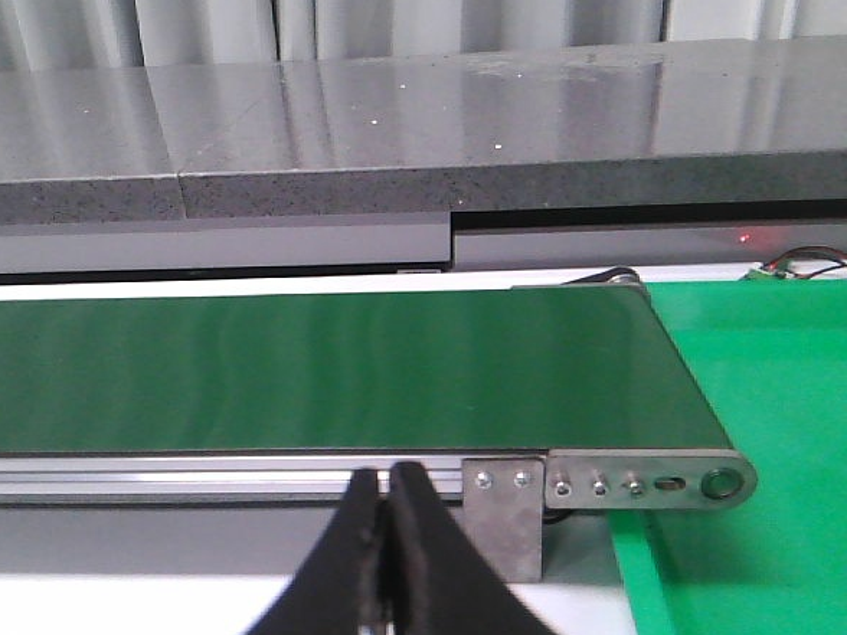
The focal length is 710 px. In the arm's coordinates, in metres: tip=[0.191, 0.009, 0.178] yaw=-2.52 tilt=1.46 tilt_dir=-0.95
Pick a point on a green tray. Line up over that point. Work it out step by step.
Green tray: at (748, 385)
Spot straight below the gripper: below the picture
Error right in the picture ≈ 0.215 m
Error up in the picture ≈ 0.284 m
Picture right, in the arm's axes = (cos(yaw), sin(yaw)) = (cos(-2.52), sin(-2.52)) = (-0.813, -0.582)
Picture up, in the arm's axes = (-sin(yaw), cos(yaw)) = (0.582, -0.813)
Move = error right × picture right + error up × picture up = 0.215 × (-0.813, -0.582) + 0.284 × (0.582, -0.813) = (-0.010, -0.356) m
Target = tip + move = (0.191, 0.009) + (-0.010, -0.356) = (0.181, -0.347) m
Distance to move = √((-0.010)² + (-0.356)²) = 0.356 m
Lined up already (within 0.02 m)? 0.356 ≥ 0.02, so no
